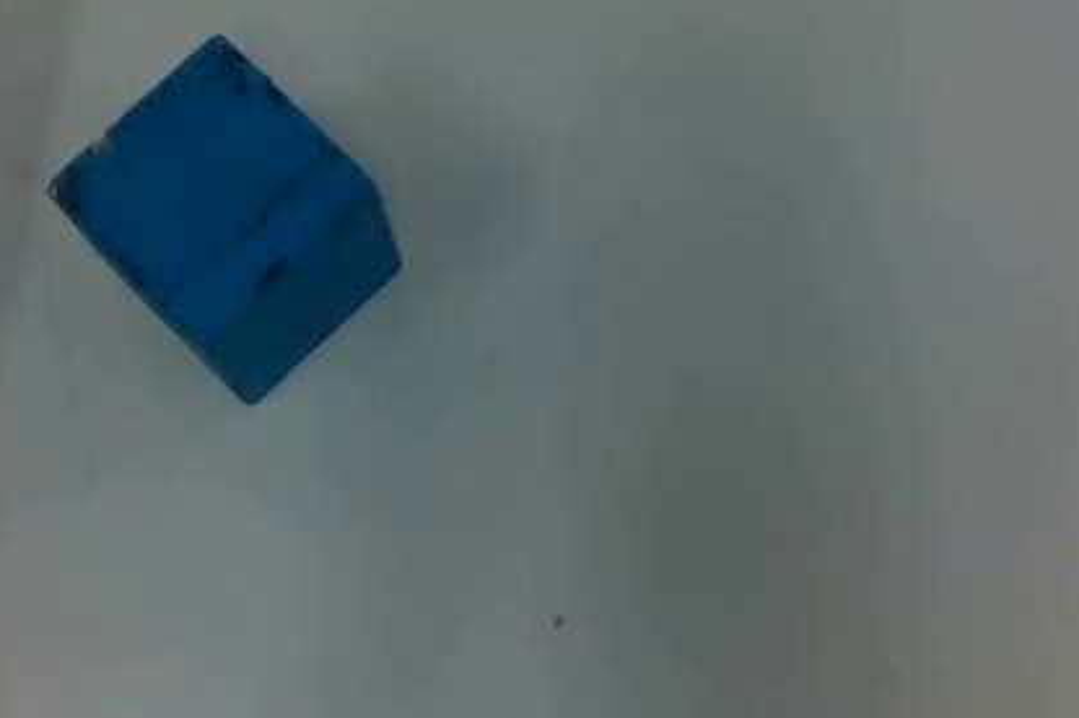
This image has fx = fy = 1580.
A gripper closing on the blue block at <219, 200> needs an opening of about 6.5cm.
